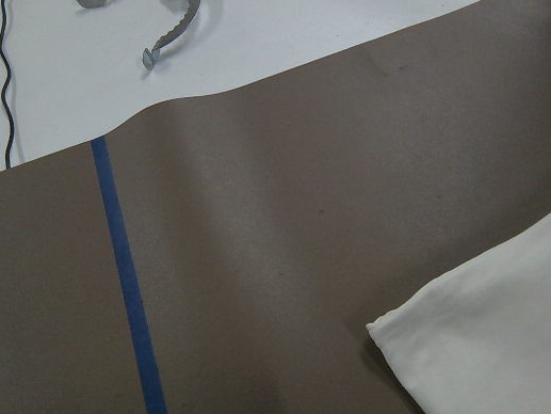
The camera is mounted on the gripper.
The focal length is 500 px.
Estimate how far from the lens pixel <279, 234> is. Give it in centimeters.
29.6 cm
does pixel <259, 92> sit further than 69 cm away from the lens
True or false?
false
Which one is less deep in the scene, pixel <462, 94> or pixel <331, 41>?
pixel <462, 94>
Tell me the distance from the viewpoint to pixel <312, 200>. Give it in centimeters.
30.4 cm
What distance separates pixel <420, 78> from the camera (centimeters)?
33.9 cm
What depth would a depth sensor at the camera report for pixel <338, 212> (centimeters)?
29.8 cm
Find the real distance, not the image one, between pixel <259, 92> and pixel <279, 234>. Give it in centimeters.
11.2 cm
